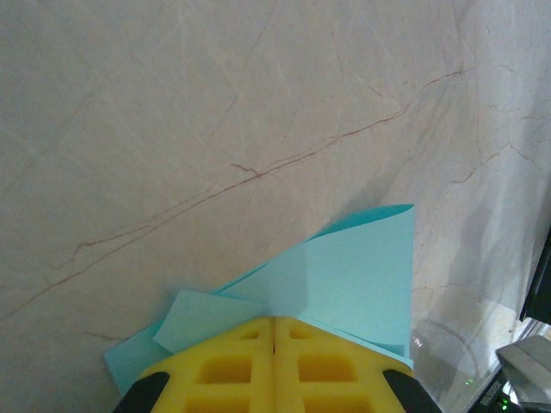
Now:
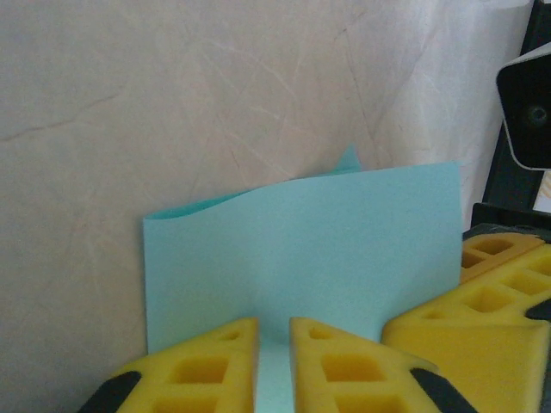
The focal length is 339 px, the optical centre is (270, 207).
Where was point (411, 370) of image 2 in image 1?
on the gripper
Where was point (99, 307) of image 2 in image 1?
[184, 89]
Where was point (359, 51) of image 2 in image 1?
out of view
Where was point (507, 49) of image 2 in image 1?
out of view
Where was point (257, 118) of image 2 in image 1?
out of view
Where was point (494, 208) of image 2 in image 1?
moved
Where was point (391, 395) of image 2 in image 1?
on the gripper
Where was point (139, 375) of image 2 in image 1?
on the gripper
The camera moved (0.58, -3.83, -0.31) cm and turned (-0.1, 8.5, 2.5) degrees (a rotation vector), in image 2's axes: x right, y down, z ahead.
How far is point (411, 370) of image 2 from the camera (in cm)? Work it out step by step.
In image 1: it moves with the camera, so can't triangulate
Depth by eye ≈ 6.3 cm
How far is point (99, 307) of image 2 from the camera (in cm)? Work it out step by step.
In image 1: (184, 89)
Lens distortion: small
With the camera's turn undone = (184, 89) rotated by (0.1, -8.5, -2.5) degrees = (122, 87)
Parallax in y = 87 - 307 = -220 px
Pixels from centre = 87 - 207 = -120 px
Depth = (focal length × move down - pixels from centre × move ahead) / parallax = (339 × (-3.83) - (-120) × (-0.31)) / (-220) = (-1298.37 - 37.2) / (-220) = -1335.57 / (-220) = 6.1 cm
